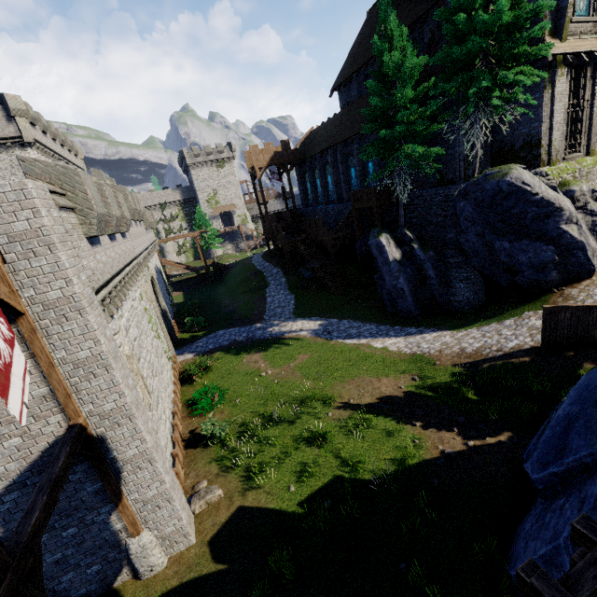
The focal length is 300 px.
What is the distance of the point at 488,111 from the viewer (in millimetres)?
14453

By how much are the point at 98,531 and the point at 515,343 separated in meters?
17.4

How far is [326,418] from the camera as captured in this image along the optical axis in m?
13.3

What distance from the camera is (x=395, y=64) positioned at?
55.9ft

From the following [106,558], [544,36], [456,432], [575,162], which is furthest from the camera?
[575,162]

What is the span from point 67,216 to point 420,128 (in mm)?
18649

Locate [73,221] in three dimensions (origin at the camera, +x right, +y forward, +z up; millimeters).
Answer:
(-5908, 7828, 2018)

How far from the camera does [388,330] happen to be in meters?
20.2

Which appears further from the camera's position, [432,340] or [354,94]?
[354,94]

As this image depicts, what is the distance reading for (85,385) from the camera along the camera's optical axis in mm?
7168

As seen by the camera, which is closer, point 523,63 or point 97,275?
point 97,275

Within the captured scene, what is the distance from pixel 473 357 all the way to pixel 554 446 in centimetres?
777

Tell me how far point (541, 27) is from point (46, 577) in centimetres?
2507

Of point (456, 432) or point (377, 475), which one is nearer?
point (377, 475)

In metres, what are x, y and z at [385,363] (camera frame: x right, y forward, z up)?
(4.88, 16.69, -3.62)

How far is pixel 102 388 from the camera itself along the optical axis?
24.0 feet

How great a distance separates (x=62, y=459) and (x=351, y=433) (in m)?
9.57

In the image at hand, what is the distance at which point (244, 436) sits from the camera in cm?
1338

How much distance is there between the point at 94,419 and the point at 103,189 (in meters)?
7.93

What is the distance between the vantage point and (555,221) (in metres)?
14.9

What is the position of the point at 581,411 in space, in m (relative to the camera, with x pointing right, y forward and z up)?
(6.76, 7.12, -2.71)

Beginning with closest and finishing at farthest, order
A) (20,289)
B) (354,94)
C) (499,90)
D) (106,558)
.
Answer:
(20,289)
(106,558)
(499,90)
(354,94)

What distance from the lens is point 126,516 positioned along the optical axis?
822cm
